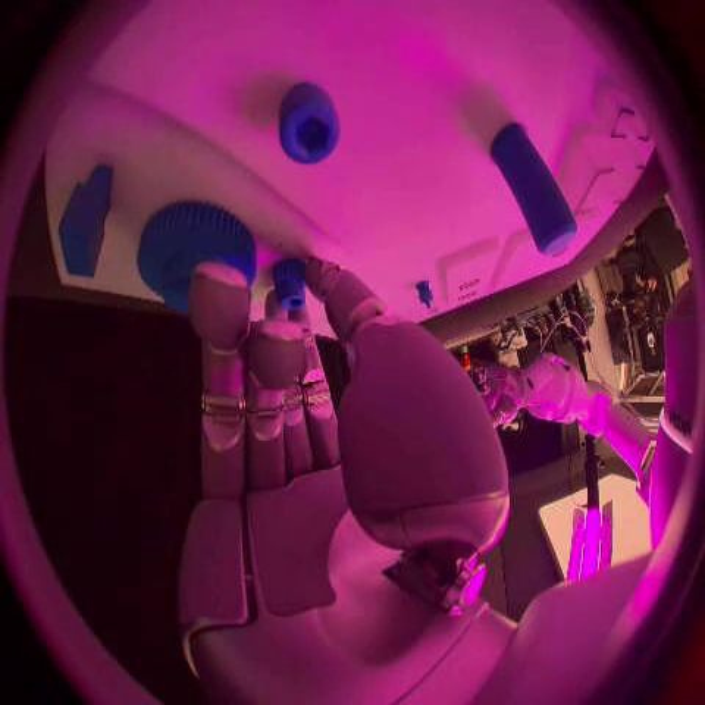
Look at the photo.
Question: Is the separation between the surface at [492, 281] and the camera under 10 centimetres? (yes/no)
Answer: no

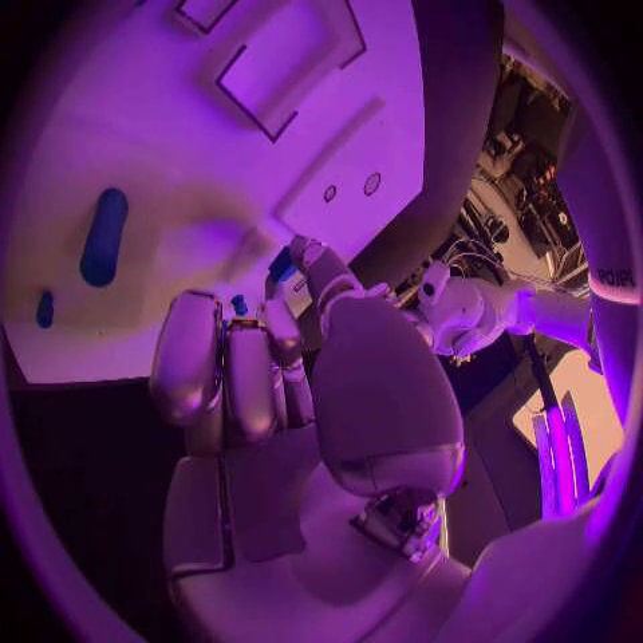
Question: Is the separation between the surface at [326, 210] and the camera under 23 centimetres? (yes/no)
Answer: yes

